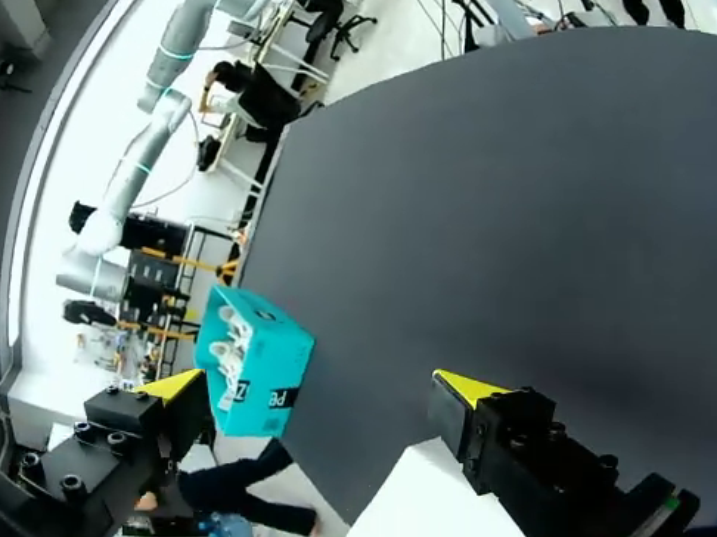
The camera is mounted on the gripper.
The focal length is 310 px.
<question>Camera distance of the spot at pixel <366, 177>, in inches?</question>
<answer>The spot at pixel <366, 177> sits about 27.3 in away.</answer>
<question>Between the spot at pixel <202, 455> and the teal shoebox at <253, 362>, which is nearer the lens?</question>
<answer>It's the teal shoebox at <253, 362>.</answer>
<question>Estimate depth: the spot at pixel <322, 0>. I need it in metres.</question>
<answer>Roughly 2.141 m.</answer>
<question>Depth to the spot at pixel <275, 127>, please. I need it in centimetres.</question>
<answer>About 247.8 cm from the camera.</answer>
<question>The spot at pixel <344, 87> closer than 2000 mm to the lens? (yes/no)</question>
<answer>No</answer>
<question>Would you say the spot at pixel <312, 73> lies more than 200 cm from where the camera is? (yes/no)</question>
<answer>Yes</answer>
